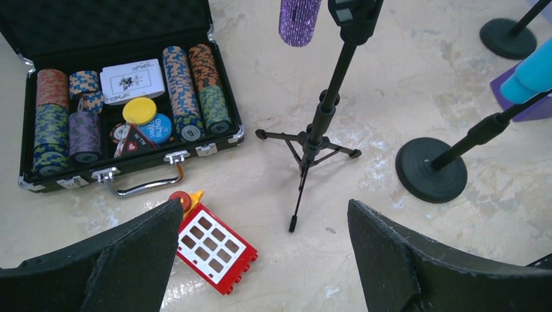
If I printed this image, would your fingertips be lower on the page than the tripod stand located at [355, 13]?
yes
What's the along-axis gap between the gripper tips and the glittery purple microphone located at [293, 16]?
0.198 meters
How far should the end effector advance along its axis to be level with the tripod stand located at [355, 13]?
0.109 meters
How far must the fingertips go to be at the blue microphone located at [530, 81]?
0.246 meters
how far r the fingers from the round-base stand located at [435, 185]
0.365 meters
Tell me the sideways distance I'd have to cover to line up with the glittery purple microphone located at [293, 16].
0.022 meters to the right
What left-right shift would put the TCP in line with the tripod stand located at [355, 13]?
0.057 meters to the right
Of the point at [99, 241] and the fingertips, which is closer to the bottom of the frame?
the point at [99, 241]
